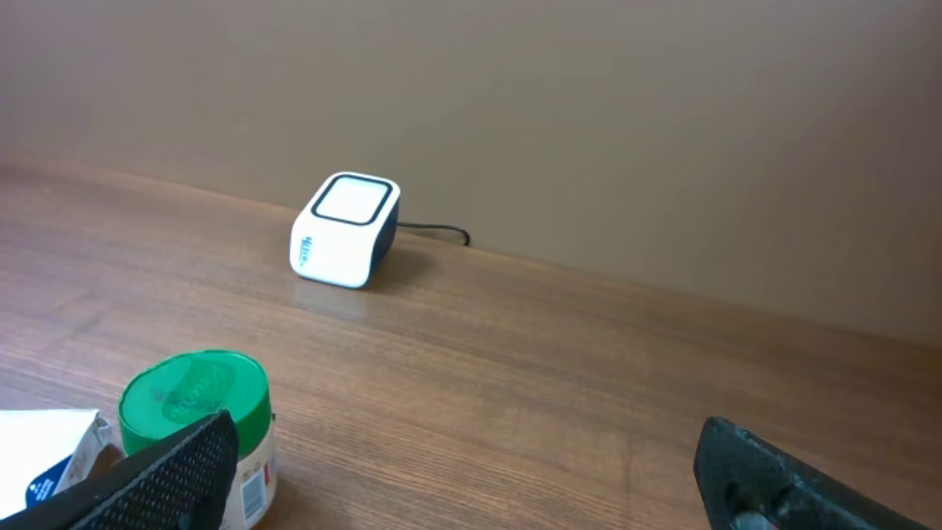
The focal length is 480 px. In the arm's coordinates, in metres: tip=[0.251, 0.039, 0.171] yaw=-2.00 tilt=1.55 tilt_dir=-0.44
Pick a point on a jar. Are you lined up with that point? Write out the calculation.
Jar: at (203, 382)
Going straight down, the gripper lands: below the image
Offset right in the image: about -0.117 m
Offset up in the image: about 0.117 m
Image right, in the arm's axes = (cos(yaw), sin(yaw)) = (cos(-2.00), sin(-2.00)) = (-0.416, -0.909)
Image up, in the arm's axes = (-sin(yaw), cos(yaw)) = (0.909, -0.416)
Move = offset right * image right + offset up * image up = -0.117 * (-0.416, -0.909) + 0.117 * (0.909, -0.416) = (0.155, 0.058) m
New position = tip + move = (0.251, 0.039) + (0.155, 0.058) = (0.406, 0.097) m
Distance to move = sqrt(0.155^2 + 0.058^2) = 0.165 m
Lined up (within 0.02 m)? 0.165 >= 0.02, so no
